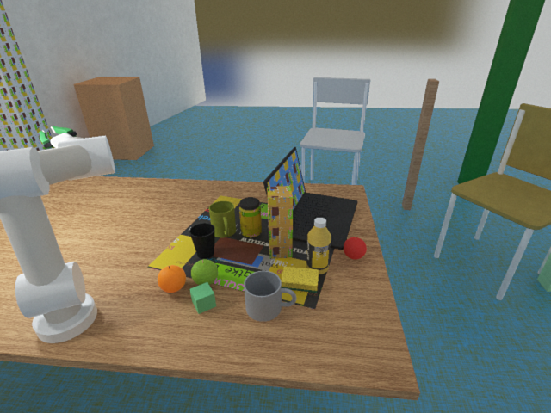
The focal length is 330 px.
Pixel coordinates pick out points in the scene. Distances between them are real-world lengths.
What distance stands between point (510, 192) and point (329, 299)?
4.643ft

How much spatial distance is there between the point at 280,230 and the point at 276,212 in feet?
0.196

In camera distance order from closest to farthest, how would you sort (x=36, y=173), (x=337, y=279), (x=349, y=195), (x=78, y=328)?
(x=36, y=173), (x=78, y=328), (x=337, y=279), (x=349, y=195)

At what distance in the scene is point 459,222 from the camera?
229.3 centimetres

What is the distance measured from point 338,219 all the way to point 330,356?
0.517m

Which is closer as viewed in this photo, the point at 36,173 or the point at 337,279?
the point at 36,173

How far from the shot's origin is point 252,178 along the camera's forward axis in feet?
9.696

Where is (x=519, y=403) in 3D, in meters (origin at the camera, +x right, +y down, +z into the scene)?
(0.911, 0.737, 1.232)

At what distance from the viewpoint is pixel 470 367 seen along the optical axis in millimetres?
1359

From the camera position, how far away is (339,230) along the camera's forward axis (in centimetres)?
106.6

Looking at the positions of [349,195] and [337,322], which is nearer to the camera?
[337,322]

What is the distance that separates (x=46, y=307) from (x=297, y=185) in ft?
2.682

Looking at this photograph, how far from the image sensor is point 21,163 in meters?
0.603

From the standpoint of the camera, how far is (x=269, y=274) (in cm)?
80.1

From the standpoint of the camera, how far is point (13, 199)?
2.023 feet

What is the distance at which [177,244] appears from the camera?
1.031 m

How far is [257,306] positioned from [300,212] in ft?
1.575

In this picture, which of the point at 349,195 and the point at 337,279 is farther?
the point at 349,195

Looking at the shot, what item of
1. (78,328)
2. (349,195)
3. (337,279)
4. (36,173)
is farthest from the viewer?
(349,195)

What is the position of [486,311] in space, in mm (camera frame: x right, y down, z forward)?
(1031, 514, 1610)

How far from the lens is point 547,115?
1.624 metres

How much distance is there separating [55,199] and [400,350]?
132.9 cm

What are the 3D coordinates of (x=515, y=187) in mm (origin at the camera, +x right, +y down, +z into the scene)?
(1268, -102, 1746)
